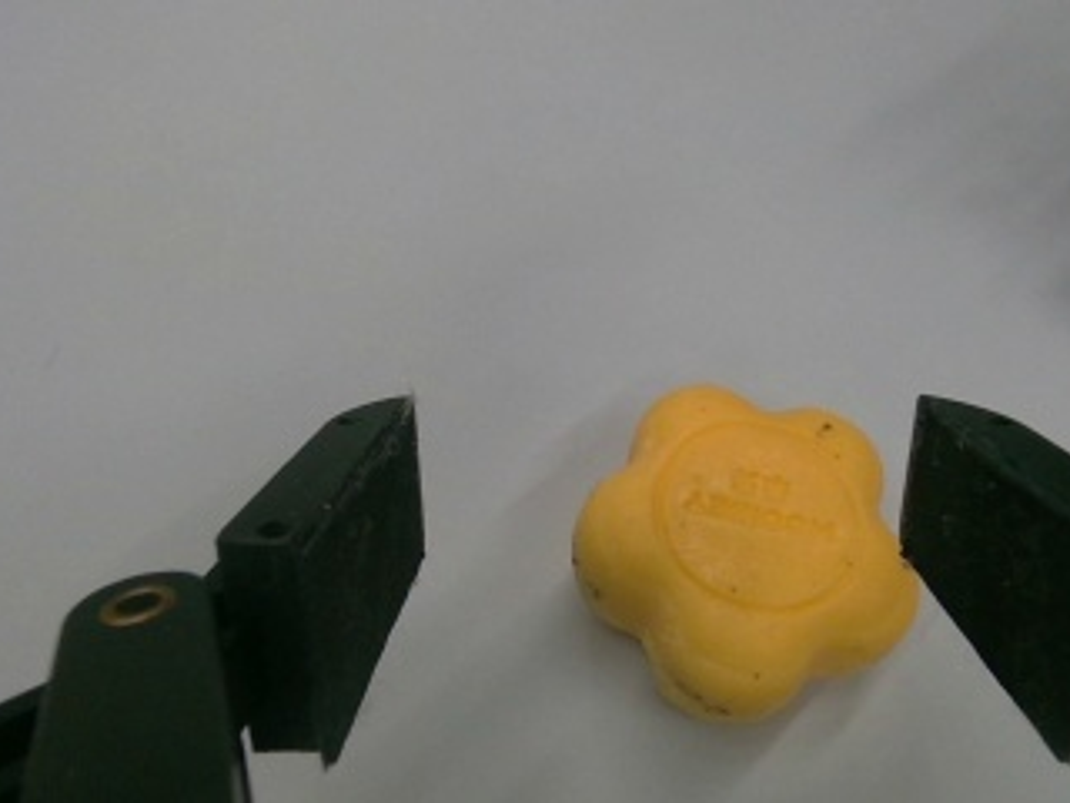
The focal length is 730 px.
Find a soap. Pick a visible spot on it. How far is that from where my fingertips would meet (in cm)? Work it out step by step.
Where the fingertips would meet: pixel (647, 450), depth ≈ 11.4 cm
Soap: pixel (747, 560), depth ≈ 12.8 cm
Forward = object depth - fingertip depth = 12.8 - 11.4 = 1.4 cm
Right of the fingertips ≈ 1.9 cm
Down from the fingertips ≈ 2.0 cm
Total distance = √(forward² + right² + down²) = √(1.4² + 1.9² + 2.0²) = 3.1 cm
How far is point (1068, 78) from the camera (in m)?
0.27
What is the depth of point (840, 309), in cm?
20.6
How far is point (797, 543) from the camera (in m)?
0.13
